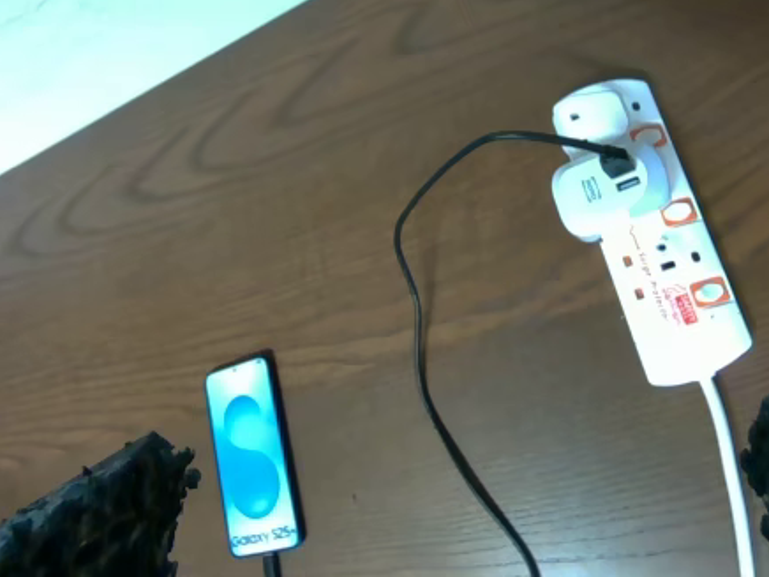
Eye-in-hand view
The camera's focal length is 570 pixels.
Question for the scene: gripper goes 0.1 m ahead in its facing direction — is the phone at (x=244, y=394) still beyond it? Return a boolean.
True

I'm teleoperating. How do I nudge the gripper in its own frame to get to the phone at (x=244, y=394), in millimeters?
Left 173 mm, down 243 mm, forward 328 mm.

